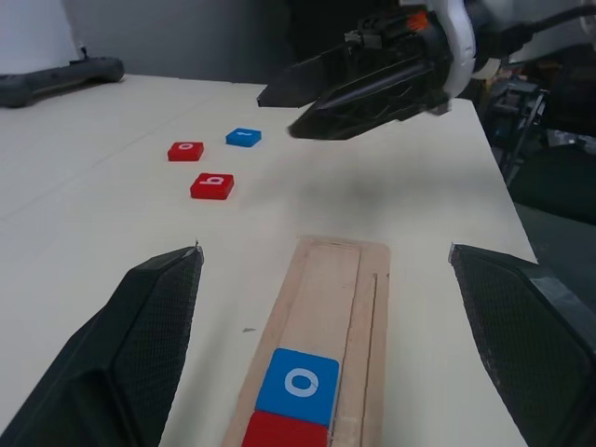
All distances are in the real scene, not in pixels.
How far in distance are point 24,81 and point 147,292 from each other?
0.62m

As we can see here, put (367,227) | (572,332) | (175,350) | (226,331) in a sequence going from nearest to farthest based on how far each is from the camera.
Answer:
(572,332) → (175,350) → (226,331) → (367,227)

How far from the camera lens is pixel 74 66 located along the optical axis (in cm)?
60.7

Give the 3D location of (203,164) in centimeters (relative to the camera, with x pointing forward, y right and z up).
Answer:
(36.0, -9.4, 5.6)

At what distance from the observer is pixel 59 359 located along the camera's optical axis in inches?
2.37

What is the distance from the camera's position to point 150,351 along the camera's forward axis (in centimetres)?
6.9

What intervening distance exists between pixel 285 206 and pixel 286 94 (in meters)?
0.09

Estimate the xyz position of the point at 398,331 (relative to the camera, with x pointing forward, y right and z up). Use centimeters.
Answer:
(18.9, 5.0, -5.7)

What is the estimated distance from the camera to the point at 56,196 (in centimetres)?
30.2

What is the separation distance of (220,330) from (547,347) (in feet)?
0.50

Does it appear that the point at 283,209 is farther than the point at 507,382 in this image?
Yes

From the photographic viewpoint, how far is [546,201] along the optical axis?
0.96 m

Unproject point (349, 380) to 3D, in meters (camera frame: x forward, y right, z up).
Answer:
(0.157, 0.021, -0.068)

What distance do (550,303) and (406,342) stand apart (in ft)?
0.41

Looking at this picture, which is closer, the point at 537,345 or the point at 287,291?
the point at 537,345

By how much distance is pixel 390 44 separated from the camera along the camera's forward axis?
0.676ft

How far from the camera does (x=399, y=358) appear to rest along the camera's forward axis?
17.6cm

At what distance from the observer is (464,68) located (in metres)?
0.20

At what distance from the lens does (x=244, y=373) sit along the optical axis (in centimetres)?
16.7

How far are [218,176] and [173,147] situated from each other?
0.09 metres

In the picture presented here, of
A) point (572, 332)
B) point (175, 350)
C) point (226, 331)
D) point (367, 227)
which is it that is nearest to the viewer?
point (572, 332)

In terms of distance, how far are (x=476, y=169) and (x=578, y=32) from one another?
0.15 meters

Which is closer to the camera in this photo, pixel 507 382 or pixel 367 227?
pixel 507 382
